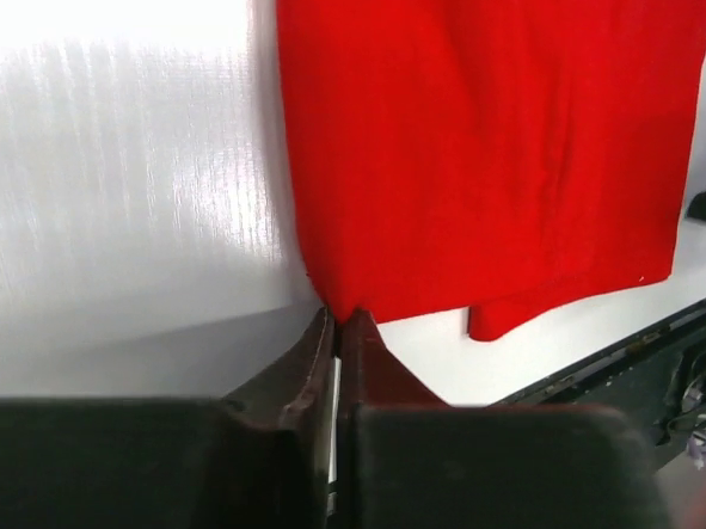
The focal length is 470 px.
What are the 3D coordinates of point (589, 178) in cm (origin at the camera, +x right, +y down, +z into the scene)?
(9.7, -3.5, 18.8)

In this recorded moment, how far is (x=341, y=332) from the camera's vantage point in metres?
0.125

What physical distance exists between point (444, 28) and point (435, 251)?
0.224ft

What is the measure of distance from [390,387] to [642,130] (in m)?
0.187

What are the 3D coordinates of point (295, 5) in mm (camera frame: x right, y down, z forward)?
(-14, -62, 112)

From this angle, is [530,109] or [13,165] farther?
[530,109]

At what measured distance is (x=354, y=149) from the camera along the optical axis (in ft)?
0.423

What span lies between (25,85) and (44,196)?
0.022 metres

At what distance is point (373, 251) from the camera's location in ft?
0.469

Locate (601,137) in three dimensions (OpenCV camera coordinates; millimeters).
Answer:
(102, -52, 187)

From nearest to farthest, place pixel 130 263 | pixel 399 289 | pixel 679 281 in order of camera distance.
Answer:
pixel 130 263 → pixel 399 289 → pixel 679 281

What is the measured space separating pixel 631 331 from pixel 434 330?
0.552 ft

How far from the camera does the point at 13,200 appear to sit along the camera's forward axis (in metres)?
0.099

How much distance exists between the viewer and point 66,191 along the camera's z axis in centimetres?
10.3

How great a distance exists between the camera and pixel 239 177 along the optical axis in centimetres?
12.2

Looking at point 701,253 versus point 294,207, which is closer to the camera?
point 294,207

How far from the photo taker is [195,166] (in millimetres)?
116

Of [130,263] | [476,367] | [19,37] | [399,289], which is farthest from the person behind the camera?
[476,367]

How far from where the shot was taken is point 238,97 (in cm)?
11.6

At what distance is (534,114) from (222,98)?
0.350ft

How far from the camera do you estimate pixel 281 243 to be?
134mm

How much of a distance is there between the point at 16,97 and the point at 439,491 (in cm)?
10.8

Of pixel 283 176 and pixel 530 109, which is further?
pixel 530 109
